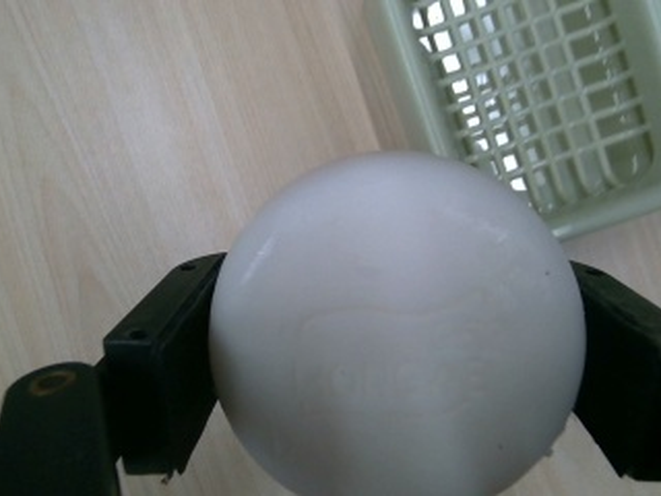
Which has more distance from the camera: the tray located at x=564, y=114 or point x=453, y=418?
the tray located at x=564, y=114
Which is nearer in depth, point x=271, y=98 or point x=403, y=207?
point x=403, y=207
Work out whether point x=432, y=108 or the white ball located at x=397, y=333 is the more distant one.
point x=432, y=108
Estimate the true distance between the white ball located at x=397, y=333 and point x=544, y=315. No need to be exact. Don't use digits.
two centimetres
